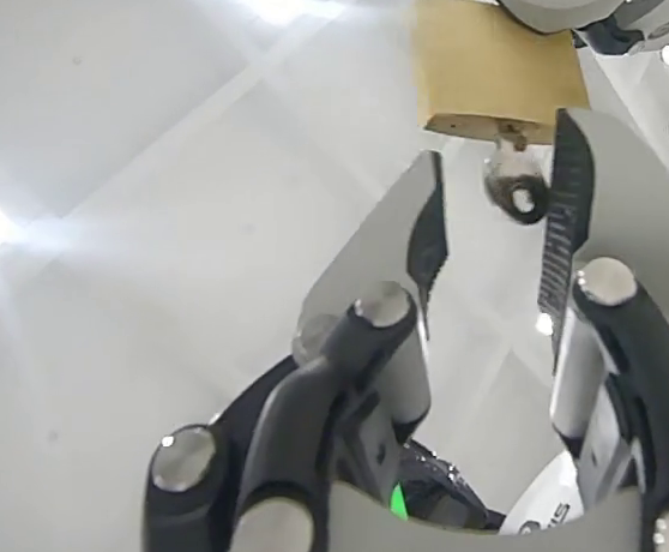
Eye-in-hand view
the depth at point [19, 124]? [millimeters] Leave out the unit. 2621
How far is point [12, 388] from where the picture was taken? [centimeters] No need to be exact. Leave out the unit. 267
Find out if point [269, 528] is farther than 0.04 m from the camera Yep
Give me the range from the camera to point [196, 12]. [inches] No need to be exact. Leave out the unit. 115
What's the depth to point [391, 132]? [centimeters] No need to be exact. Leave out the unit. 348
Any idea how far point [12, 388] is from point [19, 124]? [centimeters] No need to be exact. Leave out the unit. 107
